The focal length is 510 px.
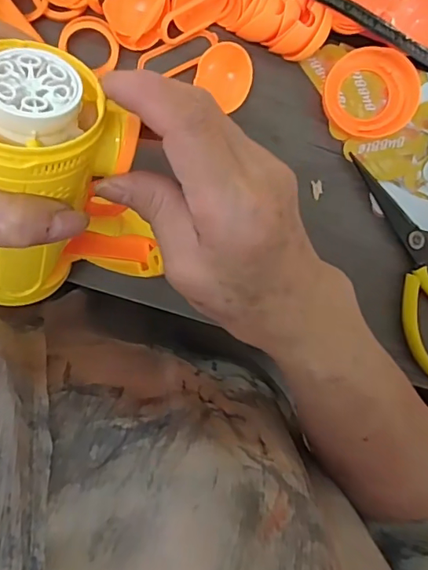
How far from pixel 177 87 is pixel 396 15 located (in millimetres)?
209

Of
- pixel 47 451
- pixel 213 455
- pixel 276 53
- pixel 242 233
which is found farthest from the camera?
pixel 276 53

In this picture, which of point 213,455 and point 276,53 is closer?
point 213,455

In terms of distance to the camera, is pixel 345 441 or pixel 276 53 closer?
pixel 345 441

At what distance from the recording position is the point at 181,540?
0.617 ft

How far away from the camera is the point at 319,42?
0.993 feet

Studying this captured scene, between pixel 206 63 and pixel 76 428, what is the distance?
0.22 m

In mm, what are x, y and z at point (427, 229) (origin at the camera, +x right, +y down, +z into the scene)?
(146, -41, 360)

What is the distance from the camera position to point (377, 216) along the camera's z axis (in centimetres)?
34.7

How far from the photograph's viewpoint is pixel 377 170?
34.3 centimetres

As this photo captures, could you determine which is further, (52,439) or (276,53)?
(276,53)

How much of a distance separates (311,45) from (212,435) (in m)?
0.23

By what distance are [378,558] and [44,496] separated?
0.15 metres

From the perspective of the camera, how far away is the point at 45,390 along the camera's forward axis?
0.22 metres

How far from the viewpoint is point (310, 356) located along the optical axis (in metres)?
0.22

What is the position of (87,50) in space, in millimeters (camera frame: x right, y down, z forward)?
(-79, -147, 297)

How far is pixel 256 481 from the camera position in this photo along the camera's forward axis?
221 millimetres

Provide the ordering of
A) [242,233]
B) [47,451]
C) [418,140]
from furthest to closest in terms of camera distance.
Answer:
[418,140], [47,451], [242,233]

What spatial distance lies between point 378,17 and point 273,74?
2.78 inches

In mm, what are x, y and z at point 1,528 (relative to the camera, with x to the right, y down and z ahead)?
(-64, 71, 161)

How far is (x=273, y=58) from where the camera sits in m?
0.31

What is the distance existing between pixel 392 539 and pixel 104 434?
0.16m

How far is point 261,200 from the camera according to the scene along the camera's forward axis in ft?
0.56
